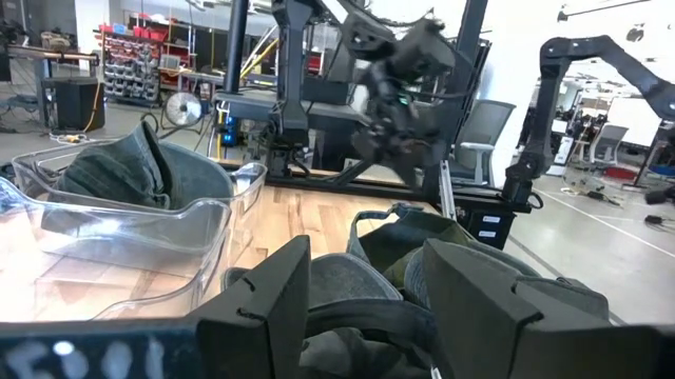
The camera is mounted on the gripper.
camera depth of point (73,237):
38.4 centimetres
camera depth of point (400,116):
50.3 centimetres
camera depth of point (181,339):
3.4 centimetres
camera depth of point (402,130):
49.5 centimetres
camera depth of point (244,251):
49.7 centimetres
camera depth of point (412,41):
49.0 centimetres
